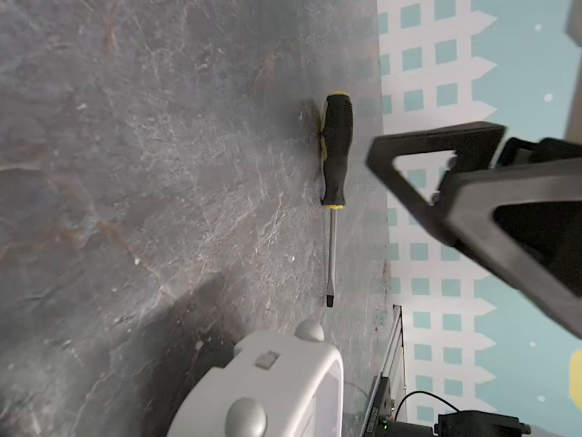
the surface at (197, 88) depth estimate ... 16.5 cm
camera range to the surface at (518, 375) ... 68.5 cm
depth reading for the surface at (339, 73) ... 38.6 cm
the surface at (177, 314) depth estimate ... 14.5 cm
the surface at (292, 237) distance to camera ... 25.8 cm
the surface at (505, 391) depth from viewpoint ... 69.7 cm
the surface at (80, 51) z distance from camera ... 11.1 cm
d(the surface at (339, 73), the surface at (518, 375)) ... 58.4 cm
